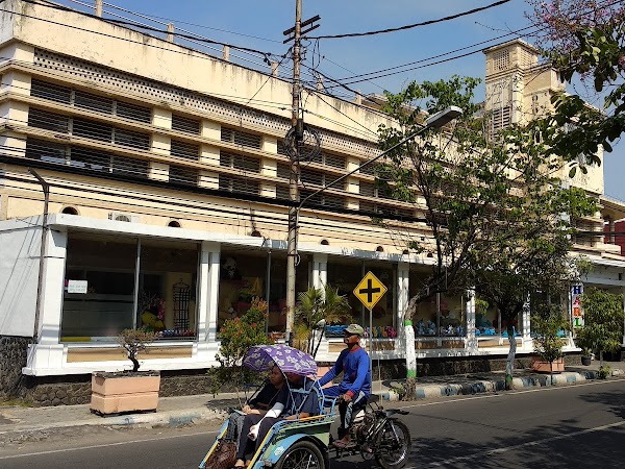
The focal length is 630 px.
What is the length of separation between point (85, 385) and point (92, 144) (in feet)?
30.3

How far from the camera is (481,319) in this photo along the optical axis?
25.2 meters

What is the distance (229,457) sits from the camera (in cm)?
640

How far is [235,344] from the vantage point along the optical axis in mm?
13759

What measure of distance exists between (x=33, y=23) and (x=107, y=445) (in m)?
14.7

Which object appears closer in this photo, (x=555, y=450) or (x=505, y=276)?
(x=555, y=450)

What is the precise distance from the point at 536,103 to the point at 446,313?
15320mm

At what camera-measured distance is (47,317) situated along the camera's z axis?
1418 cm

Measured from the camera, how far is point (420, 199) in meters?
31.3

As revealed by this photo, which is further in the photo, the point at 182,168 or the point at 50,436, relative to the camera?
the point at 182,168

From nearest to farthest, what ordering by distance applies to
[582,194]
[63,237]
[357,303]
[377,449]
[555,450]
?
[377,449], [555,450], [63,237], [582,194], [357,303]

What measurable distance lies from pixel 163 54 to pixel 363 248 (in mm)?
10428

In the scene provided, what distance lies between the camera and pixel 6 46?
1983 cm

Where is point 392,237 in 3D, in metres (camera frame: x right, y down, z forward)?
(3.49, 0.11, 27.38)

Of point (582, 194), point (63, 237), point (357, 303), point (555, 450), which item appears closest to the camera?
point (555, 450)

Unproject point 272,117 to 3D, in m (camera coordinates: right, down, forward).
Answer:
(-1.65, -4.84, 26.03)

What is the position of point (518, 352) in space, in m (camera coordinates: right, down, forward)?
(8.61, 4.95, 26.05)

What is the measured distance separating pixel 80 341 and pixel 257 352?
29.5 feet

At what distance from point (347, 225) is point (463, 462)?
1886 centimetres

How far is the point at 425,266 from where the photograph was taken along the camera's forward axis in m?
23.4

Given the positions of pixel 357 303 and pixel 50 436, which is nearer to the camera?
pixel 50 436

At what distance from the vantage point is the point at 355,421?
8042mm

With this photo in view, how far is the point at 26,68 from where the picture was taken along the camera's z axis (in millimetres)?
19205
